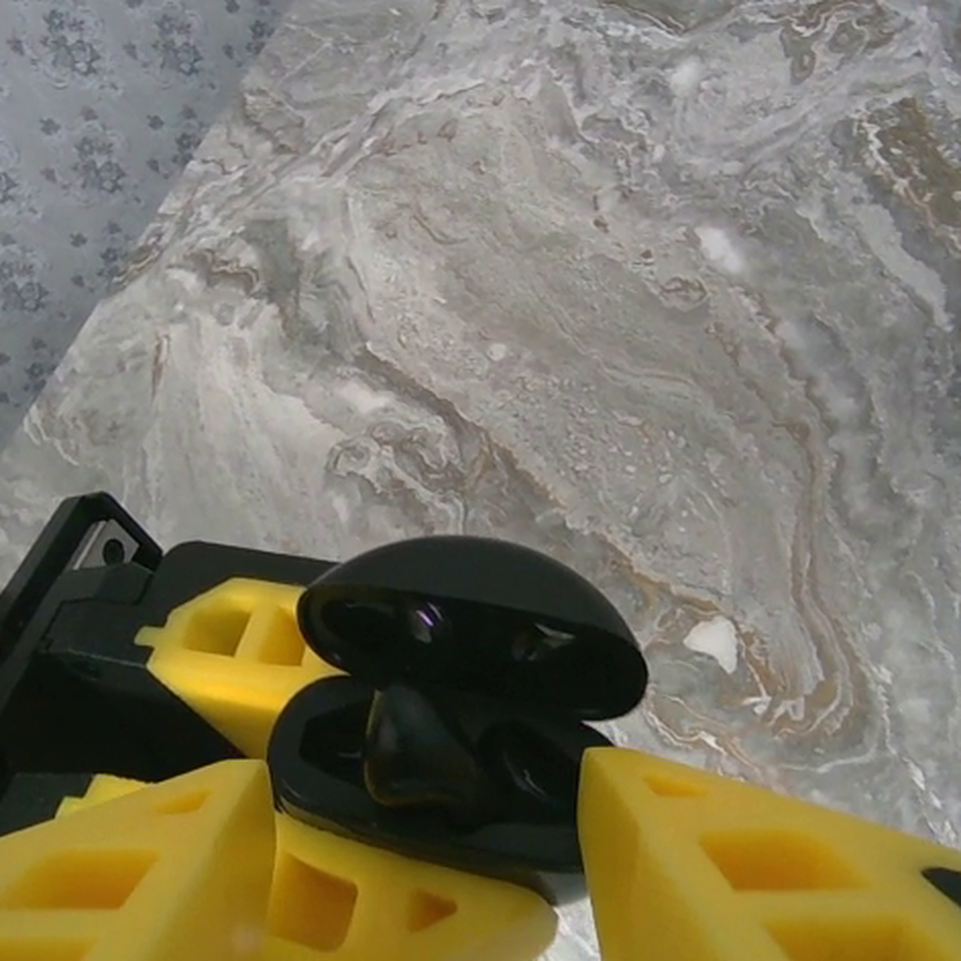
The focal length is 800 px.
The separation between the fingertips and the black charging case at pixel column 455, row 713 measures 0.6 inches.
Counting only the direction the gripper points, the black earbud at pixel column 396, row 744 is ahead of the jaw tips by 0.3 inches.
